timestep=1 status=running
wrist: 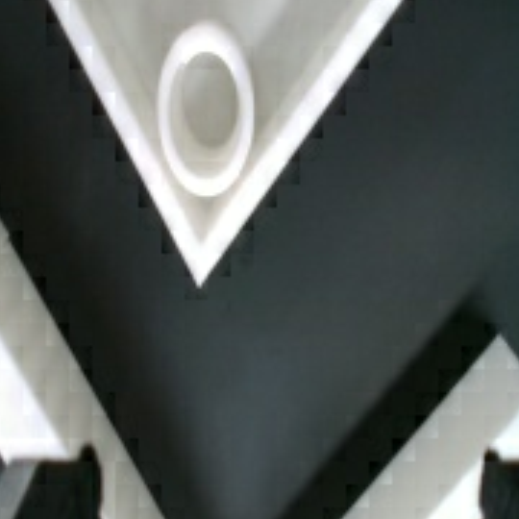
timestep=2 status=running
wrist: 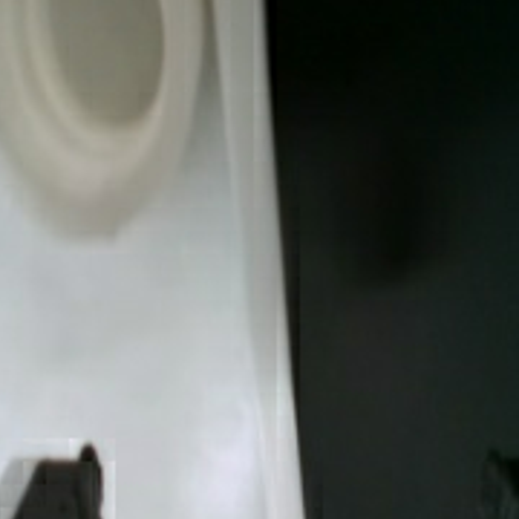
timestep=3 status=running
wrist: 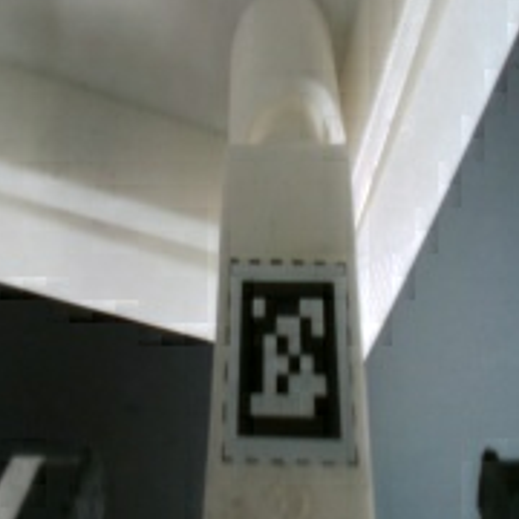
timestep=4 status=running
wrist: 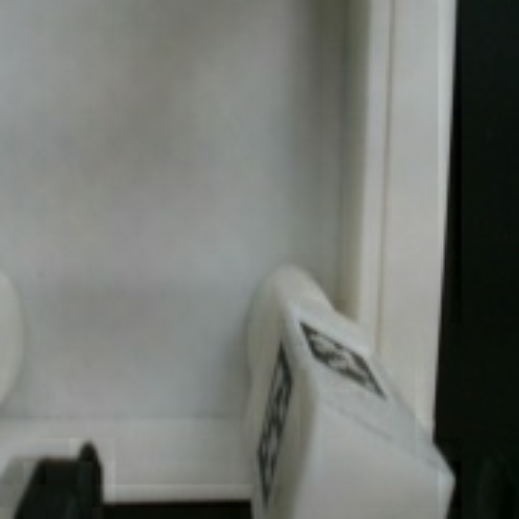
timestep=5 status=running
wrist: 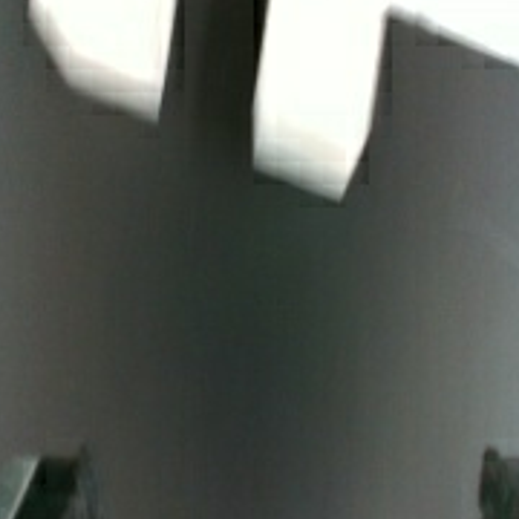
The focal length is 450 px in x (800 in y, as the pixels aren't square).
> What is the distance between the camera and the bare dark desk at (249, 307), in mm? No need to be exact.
167
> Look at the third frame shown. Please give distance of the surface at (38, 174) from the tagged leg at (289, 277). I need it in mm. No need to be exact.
78
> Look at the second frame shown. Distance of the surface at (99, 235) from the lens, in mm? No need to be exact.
99
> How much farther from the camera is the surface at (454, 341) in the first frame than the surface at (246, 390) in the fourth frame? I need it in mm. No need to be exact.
29
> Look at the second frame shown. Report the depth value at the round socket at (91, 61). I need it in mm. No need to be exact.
92
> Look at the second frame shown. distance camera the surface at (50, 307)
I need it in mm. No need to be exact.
102
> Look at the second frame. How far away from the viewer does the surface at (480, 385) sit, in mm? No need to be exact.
120
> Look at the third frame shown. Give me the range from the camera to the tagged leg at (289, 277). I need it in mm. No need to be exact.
102
